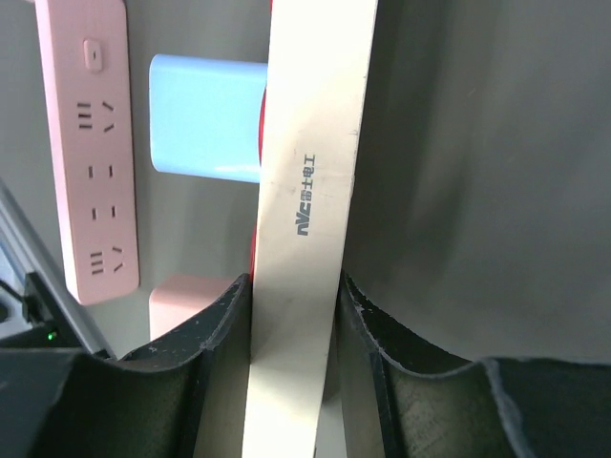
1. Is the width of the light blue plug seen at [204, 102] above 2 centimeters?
yes
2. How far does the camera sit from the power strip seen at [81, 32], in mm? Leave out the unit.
217
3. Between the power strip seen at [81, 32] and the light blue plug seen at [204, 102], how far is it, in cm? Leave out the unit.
15
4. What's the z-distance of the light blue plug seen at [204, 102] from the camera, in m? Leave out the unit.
0.13
